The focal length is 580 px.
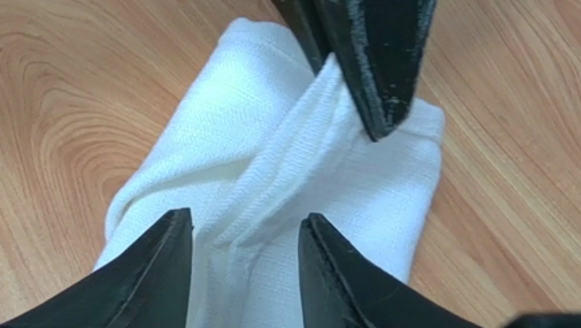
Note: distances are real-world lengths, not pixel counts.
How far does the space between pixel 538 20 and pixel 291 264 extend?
164 mm

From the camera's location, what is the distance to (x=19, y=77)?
203 millimetres

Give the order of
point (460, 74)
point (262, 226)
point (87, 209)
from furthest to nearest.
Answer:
point (460, 74), point (87, 209), point (262, 226)

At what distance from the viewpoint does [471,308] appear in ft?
0.652

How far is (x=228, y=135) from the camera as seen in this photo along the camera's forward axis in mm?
174

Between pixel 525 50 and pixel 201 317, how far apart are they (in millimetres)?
177

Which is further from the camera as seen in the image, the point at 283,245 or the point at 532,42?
the point at 532,42

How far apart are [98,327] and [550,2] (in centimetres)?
25.4

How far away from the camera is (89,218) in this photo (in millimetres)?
186

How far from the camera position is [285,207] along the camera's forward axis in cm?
16.7

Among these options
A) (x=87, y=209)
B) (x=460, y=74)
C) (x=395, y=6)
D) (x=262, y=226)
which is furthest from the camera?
(x=460, y=74)

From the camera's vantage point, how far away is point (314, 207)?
0.183 m

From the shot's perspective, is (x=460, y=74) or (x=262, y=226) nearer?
(x=262, y=226)

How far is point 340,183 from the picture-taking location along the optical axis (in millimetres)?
185

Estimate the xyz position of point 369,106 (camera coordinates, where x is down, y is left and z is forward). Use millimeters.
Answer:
(-14, -19, 145)

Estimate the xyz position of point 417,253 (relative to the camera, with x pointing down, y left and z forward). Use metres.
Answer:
(0.031, -0.043, 0.203)

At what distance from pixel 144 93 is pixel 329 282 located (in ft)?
0.438

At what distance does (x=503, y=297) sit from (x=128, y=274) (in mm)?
146

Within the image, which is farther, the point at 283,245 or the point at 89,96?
the point at 89,96

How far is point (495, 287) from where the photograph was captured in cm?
20.3

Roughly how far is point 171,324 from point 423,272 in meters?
0.110

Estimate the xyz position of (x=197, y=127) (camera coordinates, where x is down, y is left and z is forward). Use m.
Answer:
(-0.011, 0.029, 0.176)

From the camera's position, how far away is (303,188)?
0.164 m
